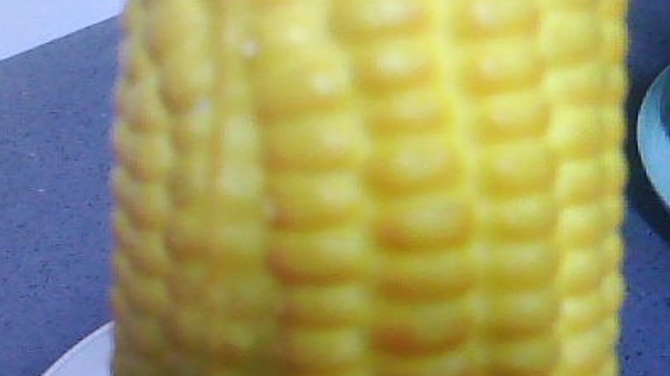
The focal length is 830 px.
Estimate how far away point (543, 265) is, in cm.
7.3
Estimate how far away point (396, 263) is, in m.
0.07
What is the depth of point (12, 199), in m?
0.51
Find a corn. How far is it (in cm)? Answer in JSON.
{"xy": [369, 180], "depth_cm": 6.9}
